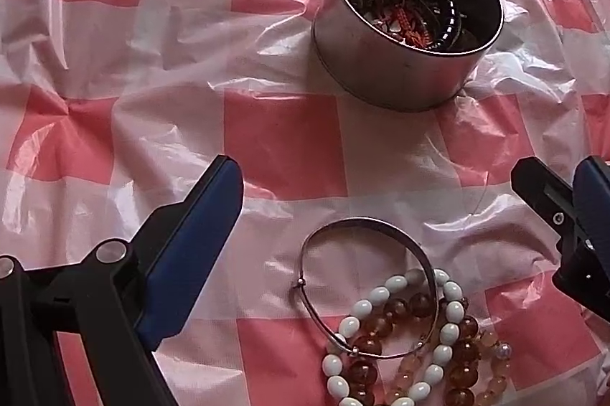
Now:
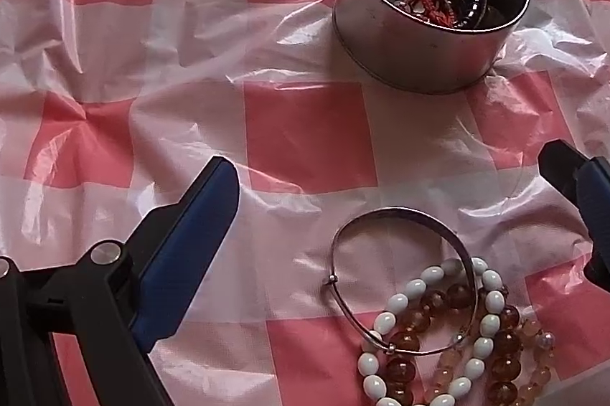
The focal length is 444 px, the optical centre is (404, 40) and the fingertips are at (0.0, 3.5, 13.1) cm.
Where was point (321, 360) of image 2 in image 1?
[287, 359]
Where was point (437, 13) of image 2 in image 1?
[412, 34]
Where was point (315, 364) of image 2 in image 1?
[281, 363]
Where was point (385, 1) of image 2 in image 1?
[363, 20]
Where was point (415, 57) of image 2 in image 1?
[389, 75]
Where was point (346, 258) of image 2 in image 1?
[314, 263]
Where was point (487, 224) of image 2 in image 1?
[450, 238]
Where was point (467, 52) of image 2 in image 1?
[439, 73]
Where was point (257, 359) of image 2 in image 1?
[225, 355]
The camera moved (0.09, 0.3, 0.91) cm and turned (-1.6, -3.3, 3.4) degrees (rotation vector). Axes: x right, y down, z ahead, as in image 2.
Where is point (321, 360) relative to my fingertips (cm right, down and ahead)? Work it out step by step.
In image 1: (287, 359)
Lens distortion: too large to triangulate
Estimated depth ~ 12.9 cm
Right of the camera ~ -3.1 cm
Down from the camera ~ 11.7 cm
From the fingertips = (right, down, depth) - fingertips = (-3.1, 11.7, 12.9) - (0.0, 3.5, 13.1) = (-3.1, 8.2, -0.2) cm
Between the fingers? no
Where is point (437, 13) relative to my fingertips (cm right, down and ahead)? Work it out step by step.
In image 1: (412, 34)
Lens distortion: small
Without the rotation = (412, 34) rotated by (1.6, 3.3, -3.4) degrees = (437, 20)
Parallax in y = 20 - 13 = 7 px, too small to triangulate
Estimated depth ~ 24.1 cm
Right of the camera = (x - centre x) * depth / focal length = (437 - 404) * 24.1 / 444 = 1.8 cm
Down from the camera = (y - centre y) * depth / focal length = (13 - 40) * 24.1 / 444 = -1.5 cm
From the fingertips = (right, down, depth) - fingertips = (1.8, -1.5, 24.1) - (0.0, 3.5, 13.1) = (1.8, -5.0, 11.0) cm
Between the fingers? no
